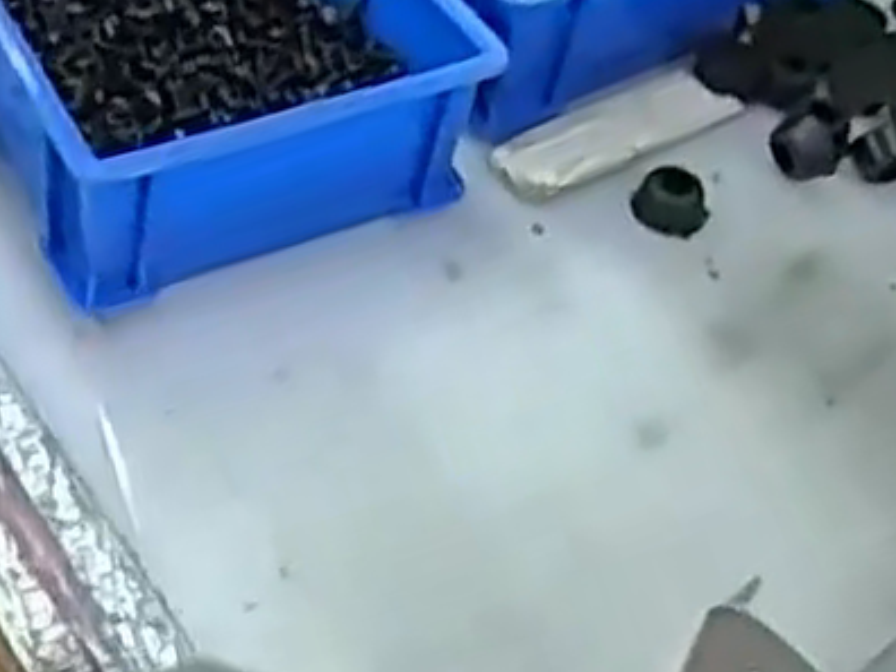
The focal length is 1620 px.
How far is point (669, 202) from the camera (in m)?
0.543
